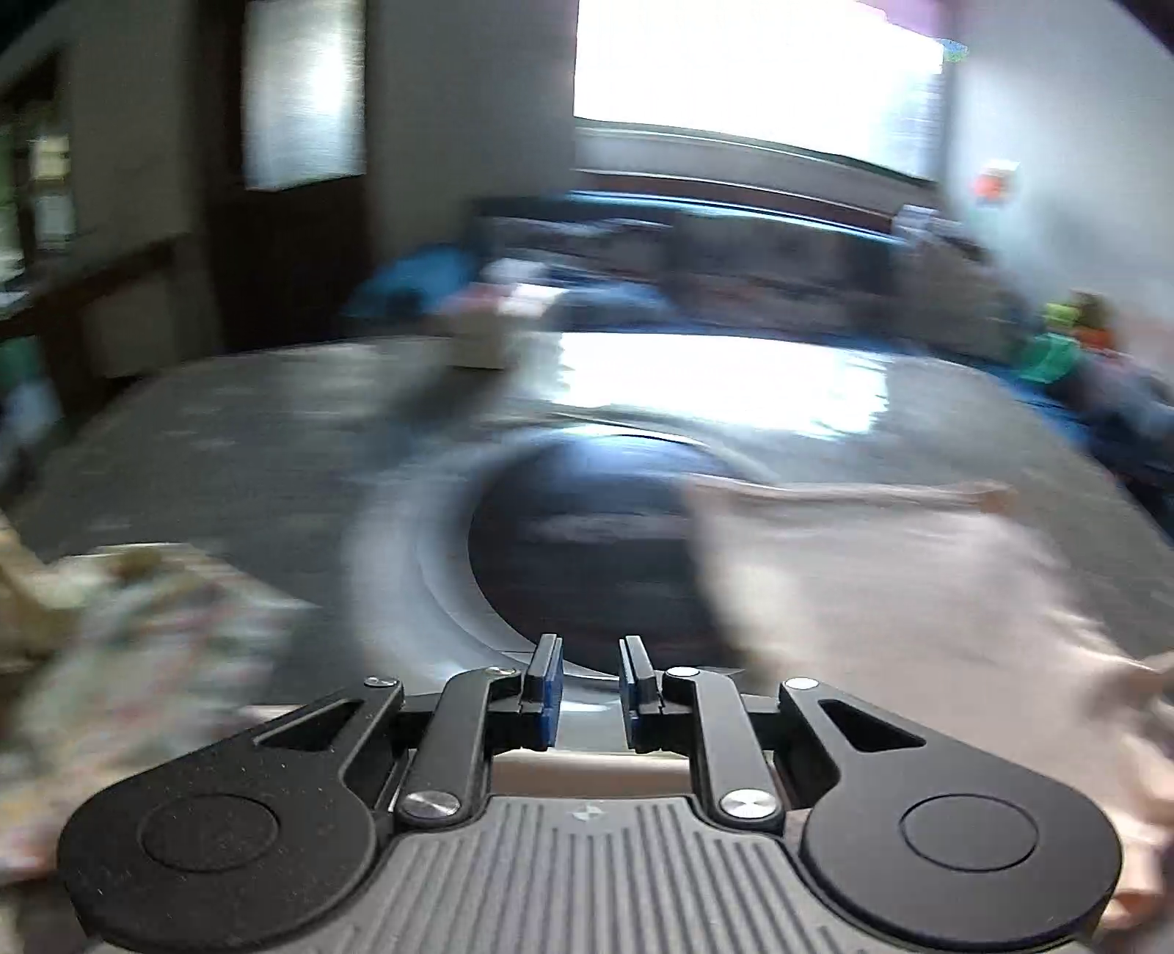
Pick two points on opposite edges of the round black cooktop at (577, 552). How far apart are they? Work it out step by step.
Actual size: about 13.0 cm
Edges: (469, 552), (687, 552)
Apparent size = 687 - 469 = 218 px
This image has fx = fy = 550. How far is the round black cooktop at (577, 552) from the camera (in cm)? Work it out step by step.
Distance from the camera = focal length * actual size / apparent size = 550 * 13.0 / 218 = 32.8 cm
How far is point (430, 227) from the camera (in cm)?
176.6
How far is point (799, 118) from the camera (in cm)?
214.8
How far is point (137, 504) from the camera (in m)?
0.331
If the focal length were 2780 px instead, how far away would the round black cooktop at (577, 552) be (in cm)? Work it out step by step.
Distance from the camera = focal length * actual size / apparent size = 2780 * 13.0 / 218 = 165.8 cm
